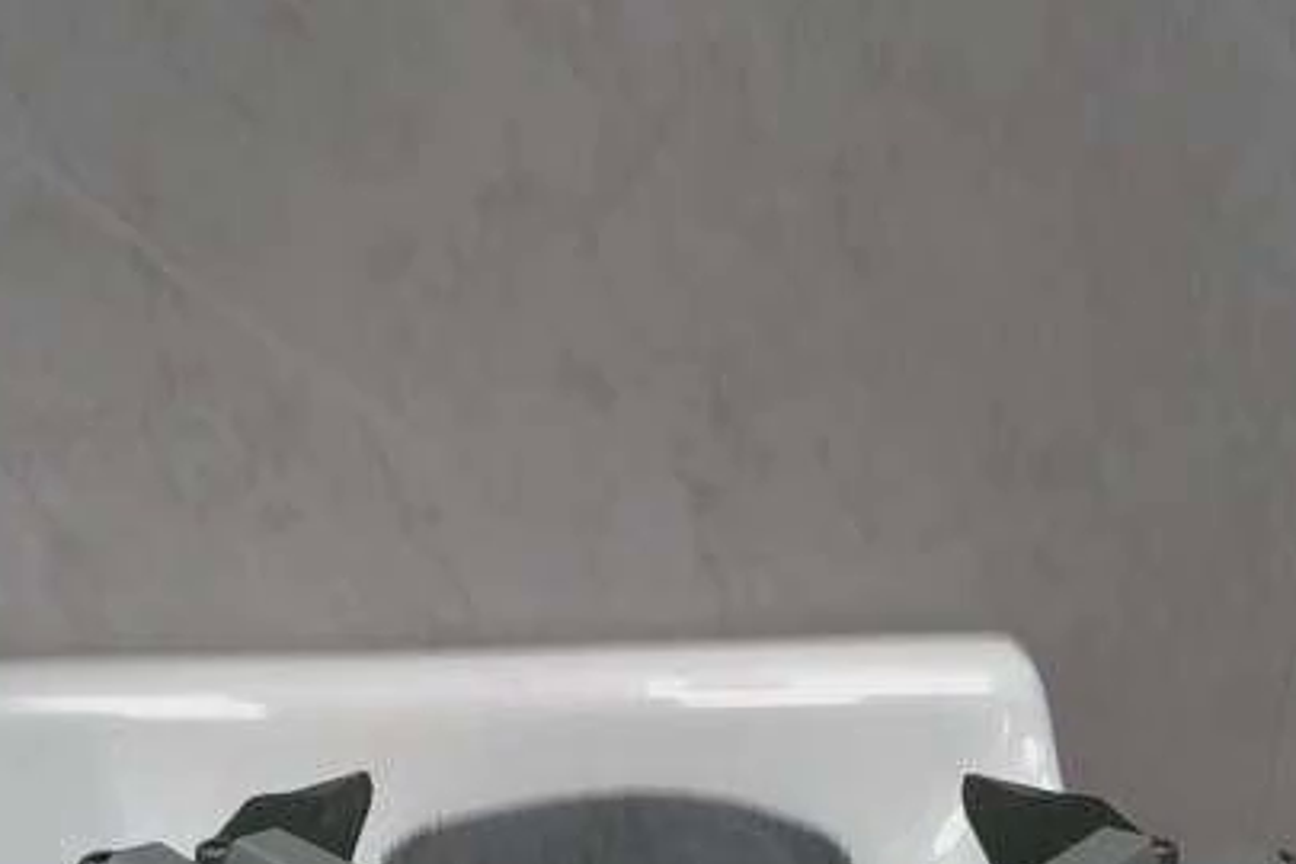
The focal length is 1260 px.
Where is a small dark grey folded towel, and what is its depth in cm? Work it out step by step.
Position in the image: (619, 849)
Edges: (395, 846), (843, 850)
Apparent size = sqrt((843 - 395)^2 + (850 - 846)^2) = 448 px
Real size ≈ 10.2 cm
Depth = focal length * real size / apparent size = 1260 * 10.2 / 448 = 28.7 cm
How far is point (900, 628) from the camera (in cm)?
31.1
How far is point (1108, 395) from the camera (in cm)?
29.3
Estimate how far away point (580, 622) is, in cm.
30.6
